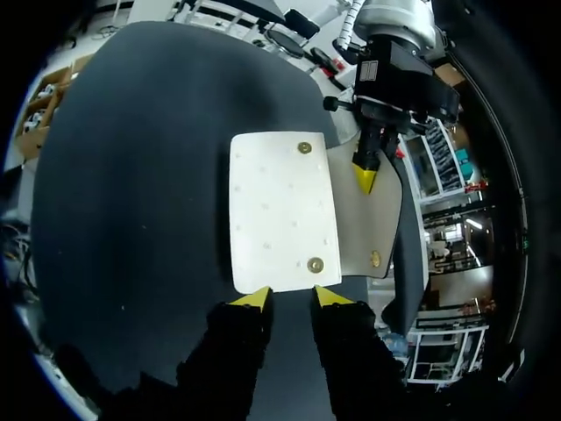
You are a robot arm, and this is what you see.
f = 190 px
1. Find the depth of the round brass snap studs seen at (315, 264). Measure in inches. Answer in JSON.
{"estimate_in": 8}
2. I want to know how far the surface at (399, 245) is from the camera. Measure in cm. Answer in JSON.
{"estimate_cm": 86}
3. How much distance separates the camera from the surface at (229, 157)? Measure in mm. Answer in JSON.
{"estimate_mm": 264}
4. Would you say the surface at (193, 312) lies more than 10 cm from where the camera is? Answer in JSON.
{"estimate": true}
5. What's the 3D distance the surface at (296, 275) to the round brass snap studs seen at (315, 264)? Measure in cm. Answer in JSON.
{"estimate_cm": 2}
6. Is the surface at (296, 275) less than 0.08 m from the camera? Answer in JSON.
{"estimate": false}
